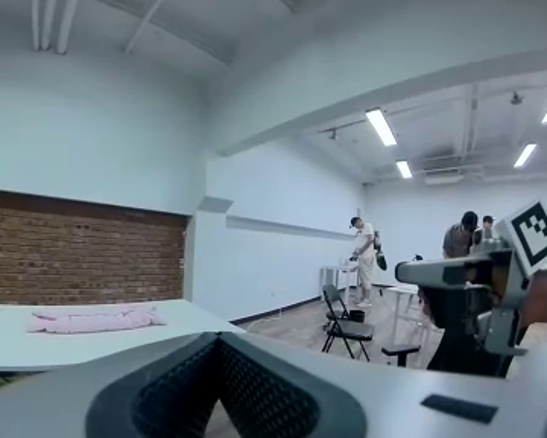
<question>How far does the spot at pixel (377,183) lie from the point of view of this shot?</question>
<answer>Its depth is about 6.47 m.</answer>
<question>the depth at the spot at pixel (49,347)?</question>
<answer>About 0.43 m.</answer>
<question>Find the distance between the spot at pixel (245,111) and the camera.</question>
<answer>2.13 m from the camera.</answer>
